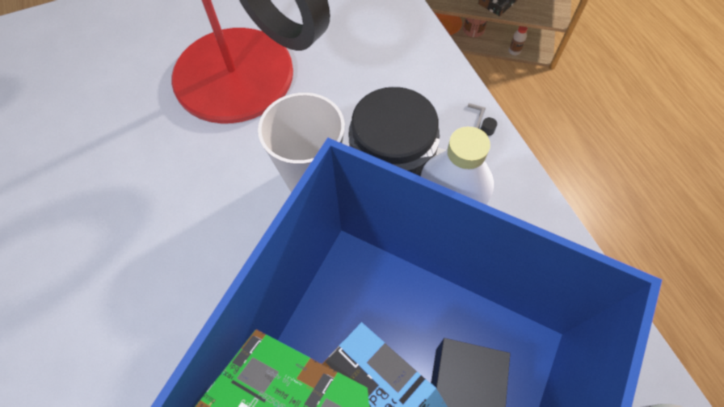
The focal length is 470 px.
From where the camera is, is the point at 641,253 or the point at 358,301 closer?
the point at 358,301

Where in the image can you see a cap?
(489, 126)

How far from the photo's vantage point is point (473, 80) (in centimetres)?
62.2

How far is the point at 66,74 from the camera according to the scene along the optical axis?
25.03 inches

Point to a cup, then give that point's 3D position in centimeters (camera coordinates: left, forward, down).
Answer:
(298, 132), at (7.0, 52.3, -7.9)

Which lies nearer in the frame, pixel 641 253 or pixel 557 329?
pixel 557 329

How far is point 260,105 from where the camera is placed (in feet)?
1.94

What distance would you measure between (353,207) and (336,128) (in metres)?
0.09

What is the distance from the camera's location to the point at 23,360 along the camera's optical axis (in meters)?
0.47

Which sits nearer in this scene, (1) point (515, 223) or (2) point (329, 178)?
(1) point (515, 223)

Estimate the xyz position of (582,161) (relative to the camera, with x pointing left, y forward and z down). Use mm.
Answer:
(-714, 1539, -138)

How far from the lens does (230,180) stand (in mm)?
558

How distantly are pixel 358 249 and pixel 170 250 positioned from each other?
0.21m

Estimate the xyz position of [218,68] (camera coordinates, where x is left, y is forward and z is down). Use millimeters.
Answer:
(187, 619, -177)

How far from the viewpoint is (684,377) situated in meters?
0.45

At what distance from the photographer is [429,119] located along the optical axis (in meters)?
0.41

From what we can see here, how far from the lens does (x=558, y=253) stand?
13.65 inches

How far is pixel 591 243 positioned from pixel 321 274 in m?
0.29

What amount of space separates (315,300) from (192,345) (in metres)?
0.19
